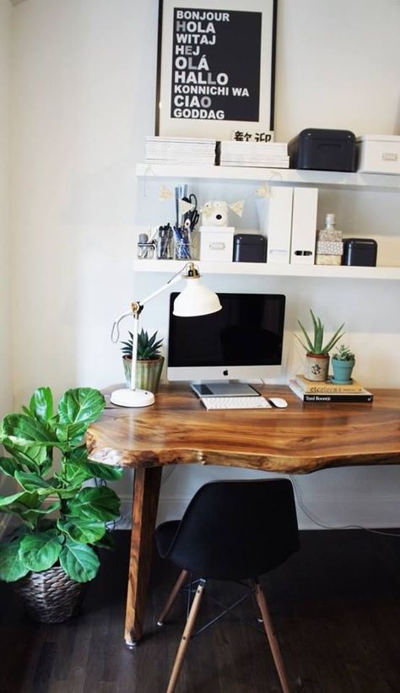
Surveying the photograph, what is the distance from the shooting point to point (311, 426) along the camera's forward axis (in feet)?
7.08

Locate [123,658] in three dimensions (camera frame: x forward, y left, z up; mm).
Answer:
(1971, 260, -1062)

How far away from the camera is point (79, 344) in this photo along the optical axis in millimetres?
2689

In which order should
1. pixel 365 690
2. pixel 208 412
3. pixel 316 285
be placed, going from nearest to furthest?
pixel 365 690 < pixel 208 412 < pixel 316 285

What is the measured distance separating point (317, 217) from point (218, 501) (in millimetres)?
1532

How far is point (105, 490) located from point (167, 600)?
1.58 ft

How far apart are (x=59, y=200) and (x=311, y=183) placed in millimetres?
1108

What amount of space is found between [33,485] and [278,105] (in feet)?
6.19

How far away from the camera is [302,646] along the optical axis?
2.07m

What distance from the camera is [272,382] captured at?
9.16 ft

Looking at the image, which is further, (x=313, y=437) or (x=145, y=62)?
(x=145, y=62)

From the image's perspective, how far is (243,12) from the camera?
2463 mm

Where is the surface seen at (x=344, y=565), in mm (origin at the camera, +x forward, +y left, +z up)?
(2594, -648, -982)

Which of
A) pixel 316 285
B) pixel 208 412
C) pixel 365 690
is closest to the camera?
pixel 365 690

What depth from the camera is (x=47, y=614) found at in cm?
211

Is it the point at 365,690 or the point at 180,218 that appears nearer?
the point at 365,690

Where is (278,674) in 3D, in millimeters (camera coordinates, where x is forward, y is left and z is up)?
(1893, -255, -1069)

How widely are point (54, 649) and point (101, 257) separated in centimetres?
158

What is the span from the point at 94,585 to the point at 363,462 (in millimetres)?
1238

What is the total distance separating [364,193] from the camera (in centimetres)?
266

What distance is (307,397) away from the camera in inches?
97.7

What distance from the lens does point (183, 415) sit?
220 cm

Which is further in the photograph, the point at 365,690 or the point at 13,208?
the point at 13,208
